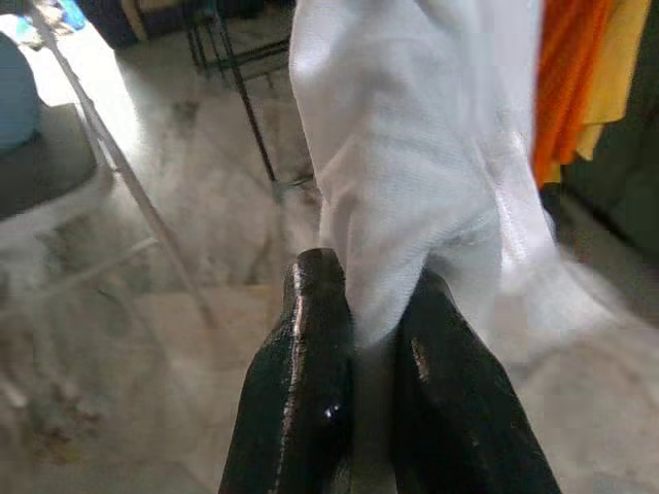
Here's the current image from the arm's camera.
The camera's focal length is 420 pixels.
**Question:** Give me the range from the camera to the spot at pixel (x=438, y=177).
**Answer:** 73 millimeters

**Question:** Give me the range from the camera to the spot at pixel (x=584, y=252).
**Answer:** 955 millimeters

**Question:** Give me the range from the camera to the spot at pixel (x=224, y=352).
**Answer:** 861 millimeters

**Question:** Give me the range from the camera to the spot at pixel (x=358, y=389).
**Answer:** 65 millimeters

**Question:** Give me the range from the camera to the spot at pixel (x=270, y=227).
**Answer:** 1064 millimeters

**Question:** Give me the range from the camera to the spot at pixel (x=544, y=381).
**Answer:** 809 millimeters

